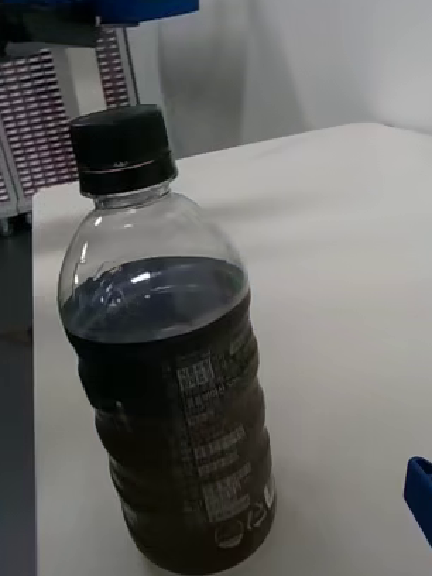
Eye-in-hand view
Prompt: In terms of distance to the camera, which is greater: the point at 308,222 or the bottle at 171,377?
A. the point at 308,222
B. the bottle at 171,377
Response: A

Prompt: How far from the camera would you say the point at 302,172 is?
A. 1419 mm
B. 775 mm
Response: B

Prompt: which one closer to camera, the point at 254,528 or the point at 67,27?
A. the point at 67,27
B. the point at 254,528
Response: B

Prompt: Tell me if the point at 403,229 is farther away than the point at 246,78.
A. No
B. Yes
Response: A

Prompt: Tell me how far into the scene the point at 0,311 sits, measured from the camera.
A. 3458 mm
B. 2369 mm
Response: B

